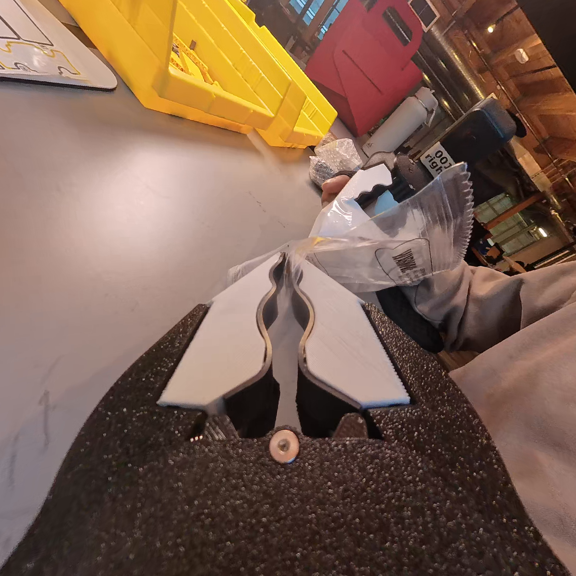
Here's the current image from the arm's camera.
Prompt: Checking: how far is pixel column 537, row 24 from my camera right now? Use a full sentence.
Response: Pixel column 537, row 24 appears at a camera distance of 245.1 cm.

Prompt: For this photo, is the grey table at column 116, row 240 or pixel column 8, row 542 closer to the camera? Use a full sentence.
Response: From the camera's viewpoint, the closer of the grey table at column 116, row 240 and pixel column 8, row 542 is pixel column 8, row 542.

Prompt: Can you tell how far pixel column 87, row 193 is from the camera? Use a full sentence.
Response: Pixel column 87, row 193 appears at a camera distance of 17.5 cm.

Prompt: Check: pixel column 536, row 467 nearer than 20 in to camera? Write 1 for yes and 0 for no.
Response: 1

